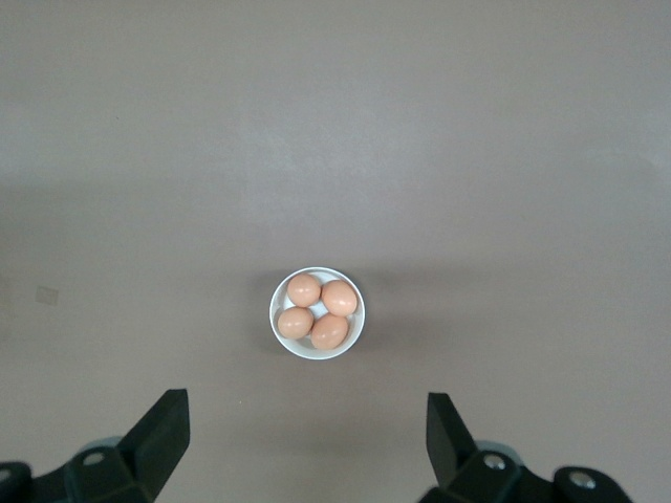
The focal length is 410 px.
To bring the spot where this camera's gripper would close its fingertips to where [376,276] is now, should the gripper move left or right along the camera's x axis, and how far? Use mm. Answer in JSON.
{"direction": "right", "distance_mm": 63}

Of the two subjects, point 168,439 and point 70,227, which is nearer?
point 168,439

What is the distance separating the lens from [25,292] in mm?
553

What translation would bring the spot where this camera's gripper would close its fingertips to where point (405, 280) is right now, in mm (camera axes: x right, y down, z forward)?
(102, -23, 387)

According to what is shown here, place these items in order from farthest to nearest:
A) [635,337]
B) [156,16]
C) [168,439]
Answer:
1. [635,337]
2. [156,16]
3. [168,439]

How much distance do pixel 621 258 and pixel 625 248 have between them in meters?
0.014

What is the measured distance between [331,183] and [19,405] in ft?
1.777

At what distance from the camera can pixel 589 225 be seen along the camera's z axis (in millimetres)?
543

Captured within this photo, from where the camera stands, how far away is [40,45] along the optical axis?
20.33 inches

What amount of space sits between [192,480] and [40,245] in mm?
394

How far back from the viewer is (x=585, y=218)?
1.777 feet

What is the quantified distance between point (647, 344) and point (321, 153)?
52.4 cm

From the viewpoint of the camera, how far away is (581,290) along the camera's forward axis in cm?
55.3

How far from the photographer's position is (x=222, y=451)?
0.581 meters

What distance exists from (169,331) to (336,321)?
237 millimetres

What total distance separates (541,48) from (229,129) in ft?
1.365

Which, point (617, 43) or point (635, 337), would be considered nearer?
point (617, 43)

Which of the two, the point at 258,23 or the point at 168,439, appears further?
the point at 258,23

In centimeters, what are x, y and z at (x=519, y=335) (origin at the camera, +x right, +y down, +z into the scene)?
(25.2, 11.5, 56.1)

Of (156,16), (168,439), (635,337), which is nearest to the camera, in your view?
(168,439)

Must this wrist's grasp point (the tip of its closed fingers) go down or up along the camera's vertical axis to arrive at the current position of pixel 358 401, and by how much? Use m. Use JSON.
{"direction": "down", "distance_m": 0.150}

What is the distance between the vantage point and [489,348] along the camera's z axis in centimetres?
56.3

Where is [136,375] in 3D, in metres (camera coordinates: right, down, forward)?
(-0.283, 0.173, 0.567)

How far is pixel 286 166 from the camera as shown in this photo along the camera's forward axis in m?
0.534

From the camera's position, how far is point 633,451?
1.905 feet

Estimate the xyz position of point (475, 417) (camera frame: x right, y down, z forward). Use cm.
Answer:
(19.6, 23.5, 57.5)

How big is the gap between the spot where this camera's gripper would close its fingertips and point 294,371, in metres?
0.420
